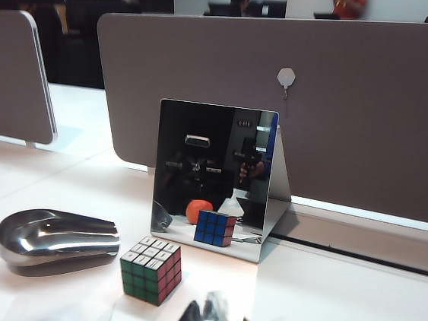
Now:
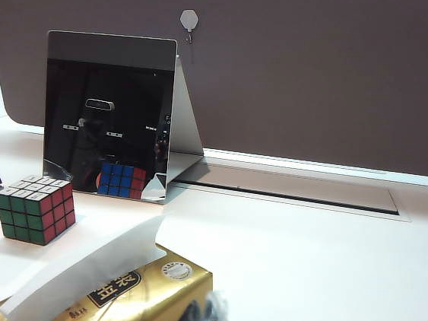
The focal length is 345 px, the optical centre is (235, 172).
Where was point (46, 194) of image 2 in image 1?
[162, 261]
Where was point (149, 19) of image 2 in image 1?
[247, 76]
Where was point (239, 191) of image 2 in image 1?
[331, 251]
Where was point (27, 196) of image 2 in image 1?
[147, 263]
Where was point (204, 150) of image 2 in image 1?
[292, 196]
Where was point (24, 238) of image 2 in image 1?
[141, 297]
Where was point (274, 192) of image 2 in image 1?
[369, 256]
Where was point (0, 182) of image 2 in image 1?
[115, 233]
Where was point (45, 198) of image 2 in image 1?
[161, 266]
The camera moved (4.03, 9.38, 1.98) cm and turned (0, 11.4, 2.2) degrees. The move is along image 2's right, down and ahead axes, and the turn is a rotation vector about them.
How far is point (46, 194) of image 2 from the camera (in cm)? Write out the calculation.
Match in image 1: (162, 261)
Lens distortion: small
With the camera's turn undone = (162, 261) rotated by (0, -11.4, -2.2) degrees = (90, 271)
Shift in y = 271 - 194 = 77 px
Pixels from centre = 271 - 172 = 99 px
Depth = (focal length × move down - pixels from centre × move ahead) / shift = (345 × 9.38 - 99 × 1.98) / 77 = (3236.1 - 196.02) / 77 = 3040.08 / 77 = 39.5 cm
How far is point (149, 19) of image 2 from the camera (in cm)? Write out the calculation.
Match in image 1: (247, 76)
Lens distortion: small
With the camera's turn undone = (247, 76) rotated by (0, -11.4, -2.2) degrees = (174, 76)
Shift in y = 76 - 19 = 57 px
Pixels from centre = 76 - 172 = -96 px
Depth = (focal length × move down - pixels from centre × move ahead) / shift = (345 × 9.38 - (-96) × 1.98) / 57 = (3236.1 - (-190.08)) / 57 = 3426.18 / 57 = 60.1 cm
